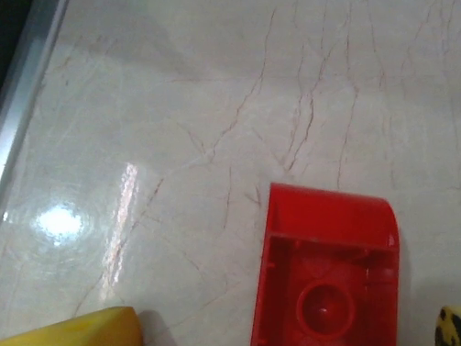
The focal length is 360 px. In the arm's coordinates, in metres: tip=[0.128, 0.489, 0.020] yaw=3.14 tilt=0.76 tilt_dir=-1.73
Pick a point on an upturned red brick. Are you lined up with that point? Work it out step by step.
Upturned red brick: at (324, 281)
Going straight down, the gripper lands at: (287, 326)
Offset right in the image ≈ 0.007 m
Offset up in the image ≈ 0.010 m
Image right, in the arm's axes = (cos(yaw), sin(yaw)) = (cos(3.14), sin(3.14)) = (-1.000, 0.002)
Image up, in the arm's axes = (-sin(yaw), cos(yaw)) = (-0.002, -1.000)
Move = offset right × image right + offset up × image up = 0.007 × (-1.000, 0.002) + 0.010 × (-0.002, -1.000) = (-0.007, -0.010) m
Goal = tip + move = (0.128, 0.489) + (-0.007, -0.010) = (0.121, 0.479) m
Length of the move = √((-0.007)² + (-0.010)²) = 0.012 m
Lined up (within 0.02 m)? 0.012 < 0.02, so yes
